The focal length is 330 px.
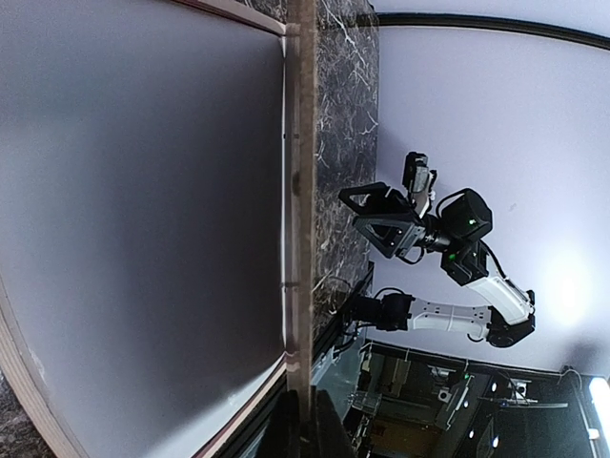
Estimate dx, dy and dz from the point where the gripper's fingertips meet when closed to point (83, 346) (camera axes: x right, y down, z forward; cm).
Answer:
(-13.6, 1.9, 7.4)

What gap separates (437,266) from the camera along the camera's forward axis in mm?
888

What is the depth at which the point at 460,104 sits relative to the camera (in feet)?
2.497

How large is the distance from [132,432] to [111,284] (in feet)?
0.402

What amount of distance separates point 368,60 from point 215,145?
548 mm

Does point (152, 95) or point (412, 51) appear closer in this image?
point (152, 95)

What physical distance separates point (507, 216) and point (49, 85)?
95.7cm

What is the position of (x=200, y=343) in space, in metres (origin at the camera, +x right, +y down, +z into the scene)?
(-0.090, 0.105, 0.285)

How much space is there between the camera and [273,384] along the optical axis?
1.356 feet

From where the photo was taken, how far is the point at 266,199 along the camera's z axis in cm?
36.2

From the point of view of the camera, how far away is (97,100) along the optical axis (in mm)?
163

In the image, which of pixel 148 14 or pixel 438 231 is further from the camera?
pixel 438 231

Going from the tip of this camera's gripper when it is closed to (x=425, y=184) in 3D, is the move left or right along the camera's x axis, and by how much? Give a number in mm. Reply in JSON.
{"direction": "right", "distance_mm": 181}

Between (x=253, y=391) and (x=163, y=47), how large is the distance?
388 mm

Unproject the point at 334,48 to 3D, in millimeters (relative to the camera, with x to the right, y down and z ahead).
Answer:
(61, -297, 477)

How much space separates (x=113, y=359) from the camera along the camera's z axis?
0.190 m

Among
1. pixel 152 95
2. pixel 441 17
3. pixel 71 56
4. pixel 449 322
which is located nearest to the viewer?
pixel 71 56

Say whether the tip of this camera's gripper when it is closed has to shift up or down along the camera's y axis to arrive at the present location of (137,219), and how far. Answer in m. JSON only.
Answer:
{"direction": "up", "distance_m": 0.061}

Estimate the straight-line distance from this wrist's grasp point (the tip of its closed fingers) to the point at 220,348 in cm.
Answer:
24.4

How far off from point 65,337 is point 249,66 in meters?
0.279

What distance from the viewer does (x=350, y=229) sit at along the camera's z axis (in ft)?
2.245

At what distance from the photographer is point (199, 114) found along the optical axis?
24.8cm

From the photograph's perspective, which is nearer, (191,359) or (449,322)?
(191,359)

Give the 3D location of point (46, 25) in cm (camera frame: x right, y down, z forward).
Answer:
(-13.7, -11.2, 11.8)

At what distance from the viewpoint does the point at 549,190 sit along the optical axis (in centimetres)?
69.8

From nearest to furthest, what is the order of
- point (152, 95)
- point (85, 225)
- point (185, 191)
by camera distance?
point (85, 225)
point (152, 95)
point (185, 191)
